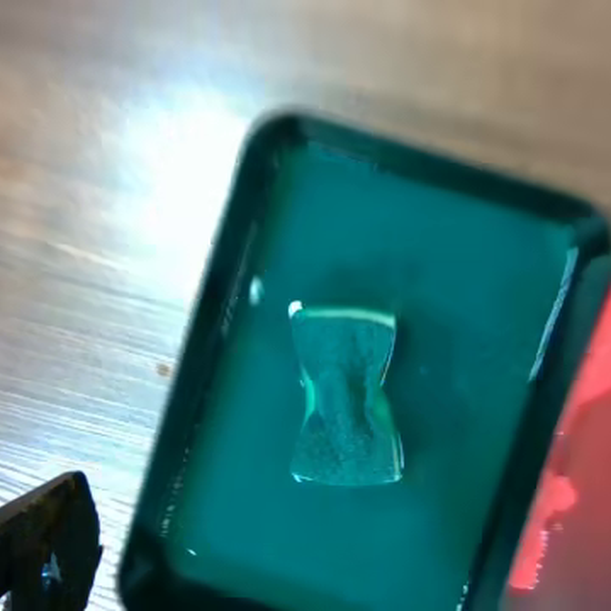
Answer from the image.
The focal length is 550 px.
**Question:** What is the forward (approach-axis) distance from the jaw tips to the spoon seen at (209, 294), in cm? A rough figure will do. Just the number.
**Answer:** not in the image

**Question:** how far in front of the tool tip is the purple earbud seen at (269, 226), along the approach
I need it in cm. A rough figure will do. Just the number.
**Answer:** no purple earbud visible

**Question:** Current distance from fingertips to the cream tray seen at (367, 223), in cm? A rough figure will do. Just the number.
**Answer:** no cream tray visible

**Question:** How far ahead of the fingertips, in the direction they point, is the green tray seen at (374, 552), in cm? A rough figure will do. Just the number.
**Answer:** 14

